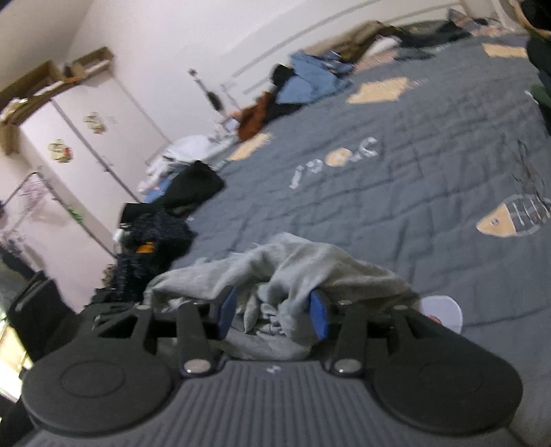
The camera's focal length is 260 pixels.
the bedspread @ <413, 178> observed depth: 0.33 meters
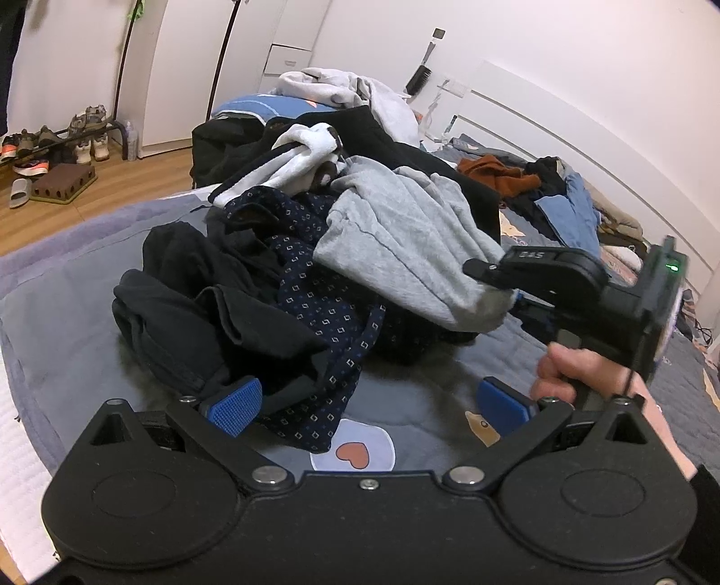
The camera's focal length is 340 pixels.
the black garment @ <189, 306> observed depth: 0.18 meters
